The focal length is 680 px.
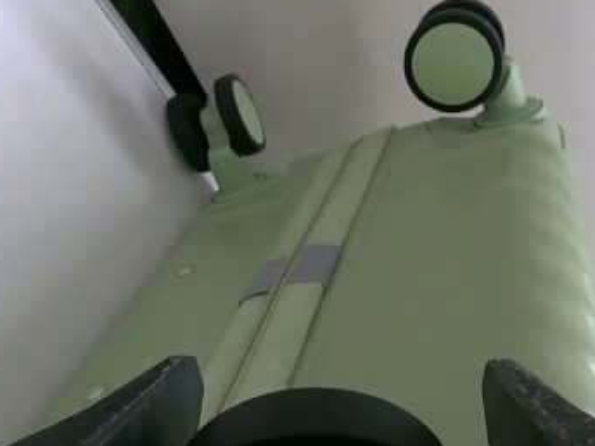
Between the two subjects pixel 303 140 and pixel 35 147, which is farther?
pixel 303 140

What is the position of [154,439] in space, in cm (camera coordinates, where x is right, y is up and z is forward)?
(-2.4, -3.7, 11.5)

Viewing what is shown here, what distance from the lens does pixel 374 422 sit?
0.11m

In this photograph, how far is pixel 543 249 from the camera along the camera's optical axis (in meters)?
0.25

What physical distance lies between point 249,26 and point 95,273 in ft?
0.70

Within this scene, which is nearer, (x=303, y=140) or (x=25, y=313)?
(x=25, y=313)

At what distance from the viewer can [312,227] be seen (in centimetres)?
32.3

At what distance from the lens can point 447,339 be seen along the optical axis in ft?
0.71

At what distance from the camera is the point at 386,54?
48.9 cm

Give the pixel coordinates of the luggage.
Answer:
(414, 253)

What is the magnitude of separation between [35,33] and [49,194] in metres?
0.09

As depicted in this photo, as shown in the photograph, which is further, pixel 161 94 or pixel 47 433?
pixel 161 94

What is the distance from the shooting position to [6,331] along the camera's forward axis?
310 millimetres

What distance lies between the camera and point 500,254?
0.25m

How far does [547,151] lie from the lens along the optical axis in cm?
32.7

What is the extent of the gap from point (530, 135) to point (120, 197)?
0.23m

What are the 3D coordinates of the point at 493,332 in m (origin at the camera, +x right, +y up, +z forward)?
(0.064, -0.036, 0.213)

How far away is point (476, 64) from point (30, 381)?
0.876ft
